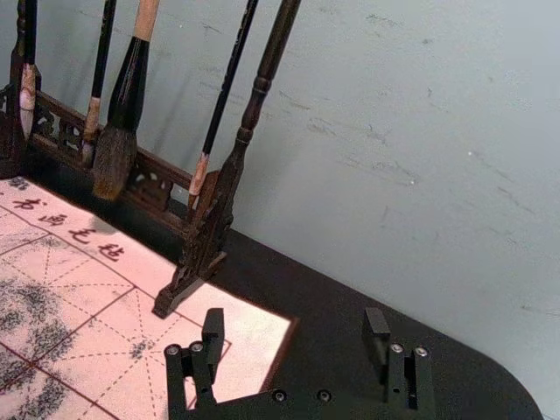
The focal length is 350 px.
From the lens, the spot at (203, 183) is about 11 inches away.
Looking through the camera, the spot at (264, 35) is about 15 inches away.
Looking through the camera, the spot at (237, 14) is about 15 inches away.
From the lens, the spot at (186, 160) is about 17 inches away.
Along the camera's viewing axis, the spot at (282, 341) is 12 inches out.
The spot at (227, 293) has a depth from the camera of 13 inches.
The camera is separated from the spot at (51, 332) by 10 inches.
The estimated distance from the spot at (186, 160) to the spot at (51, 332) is 10 inches.
